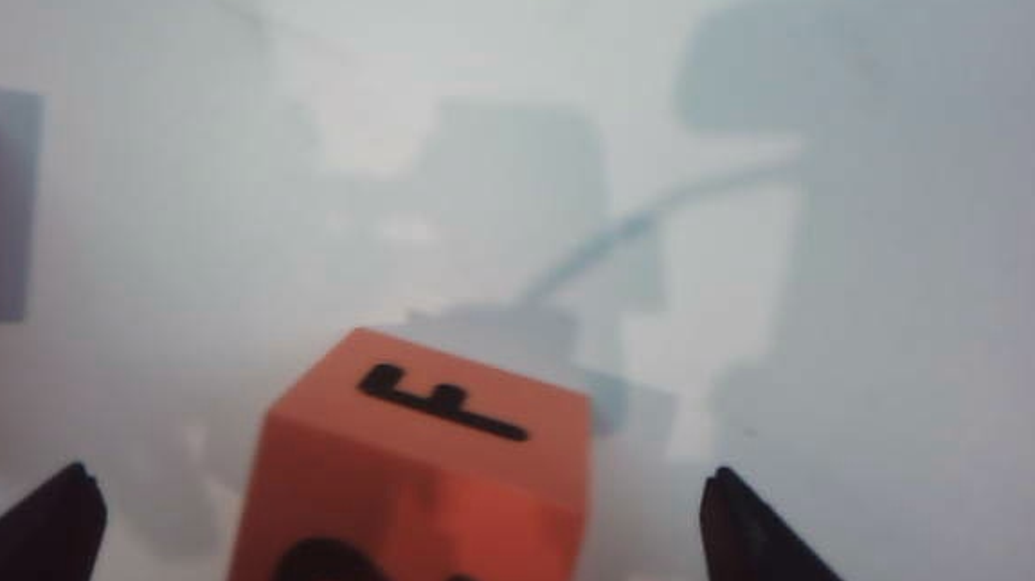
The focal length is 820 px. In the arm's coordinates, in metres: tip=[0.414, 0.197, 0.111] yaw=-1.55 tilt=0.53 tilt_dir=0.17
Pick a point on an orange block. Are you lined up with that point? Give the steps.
Orange block: pixel (420, 482)
Spot straight below the gripper: (464, 365)
Gap right in the picture ~ -0.002 m
Gap up in the picture ~ -0.009 m
Picture right, in the arm's axes = (cos(yaw), sin(yaw)) = (cos(-1.55), sin(-1.55)) = (0.021, -1.000)
Picture up, in the arm's axes = (-sin(yaw), cos(yaw)) = (1.000, 0.021)
Move = gap right * picture right + gap up * picture up = -0.002 * (0.021, -1.000) + (-0.009) * (1.000, 0.021) = (-0.009, 0.002) m
New position = tip + move = (0.414, 0.197) + (-0.009, 0.002) = (0.405, 0.199) m
Length of the move = sqrt((-0.009)**2 + 0.002**2) = 0.009 m
Lined up (within 0.02 m)? 0.009 < 0.02, so yes
